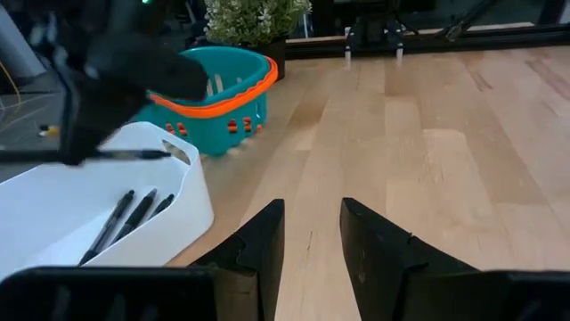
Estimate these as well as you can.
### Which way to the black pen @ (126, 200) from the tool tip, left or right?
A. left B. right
A.

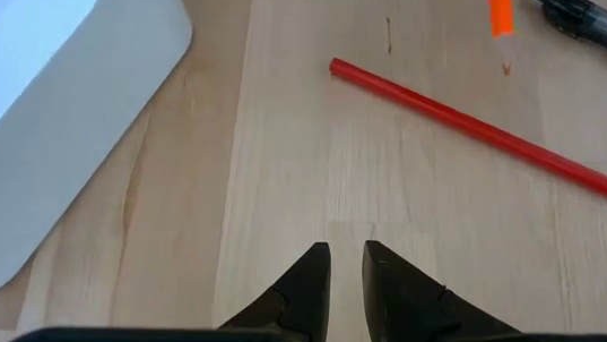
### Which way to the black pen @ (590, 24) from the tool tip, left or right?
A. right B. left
A.

